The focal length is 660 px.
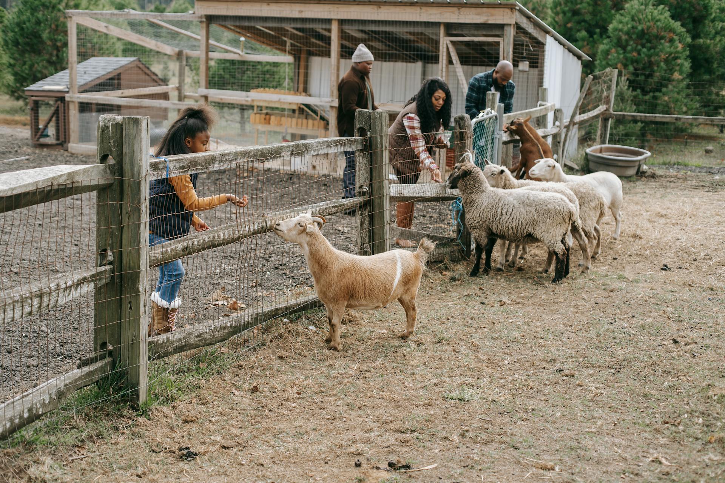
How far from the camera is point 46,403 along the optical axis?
11.0 ft

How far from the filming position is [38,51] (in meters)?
18.5

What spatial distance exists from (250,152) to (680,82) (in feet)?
46.2

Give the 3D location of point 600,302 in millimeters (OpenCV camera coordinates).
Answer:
(2168, 552, 5996)

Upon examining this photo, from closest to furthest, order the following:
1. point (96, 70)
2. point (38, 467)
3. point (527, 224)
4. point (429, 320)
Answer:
1. point (38, 467)
2. point (429, 320)
3. point (527, 224)
4. point (96, 70)

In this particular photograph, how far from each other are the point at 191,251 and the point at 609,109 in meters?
12.2

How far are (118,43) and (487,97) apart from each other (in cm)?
1674

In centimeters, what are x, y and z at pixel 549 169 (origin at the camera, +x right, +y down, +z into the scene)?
(225, -86, 793)

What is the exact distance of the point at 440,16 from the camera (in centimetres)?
1134

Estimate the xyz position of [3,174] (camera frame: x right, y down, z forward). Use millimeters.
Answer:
(-1704, -318, 3123)

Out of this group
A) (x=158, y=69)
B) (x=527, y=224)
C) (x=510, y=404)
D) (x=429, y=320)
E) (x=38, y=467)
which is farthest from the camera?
(x=158, y=69)

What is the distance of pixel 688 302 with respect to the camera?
5855 mm

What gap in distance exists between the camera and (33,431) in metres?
3.35

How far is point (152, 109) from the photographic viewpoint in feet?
55.3

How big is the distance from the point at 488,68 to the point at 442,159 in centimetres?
376

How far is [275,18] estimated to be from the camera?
41.9ft

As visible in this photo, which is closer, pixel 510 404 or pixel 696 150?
pixel 510 404

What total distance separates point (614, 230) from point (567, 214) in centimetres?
256

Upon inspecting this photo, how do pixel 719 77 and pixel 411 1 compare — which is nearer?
pixel 411 1

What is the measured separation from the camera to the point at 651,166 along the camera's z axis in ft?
46.8

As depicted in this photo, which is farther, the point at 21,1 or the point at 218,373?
the point at 21,1

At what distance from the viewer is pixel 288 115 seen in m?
15.0

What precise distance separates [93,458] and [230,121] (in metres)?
17.0
